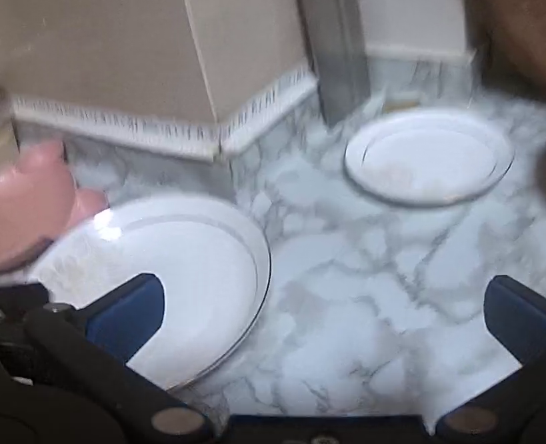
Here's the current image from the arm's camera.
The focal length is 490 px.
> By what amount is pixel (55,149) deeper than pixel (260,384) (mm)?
Just about 267 millimeters.
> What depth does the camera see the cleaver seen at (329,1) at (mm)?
Somewhere near 467 millimeters.
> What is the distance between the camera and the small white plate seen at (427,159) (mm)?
Estimated at 435 millimeters.
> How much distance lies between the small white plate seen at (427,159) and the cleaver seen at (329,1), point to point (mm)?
About 190 millimeters, straight-line.
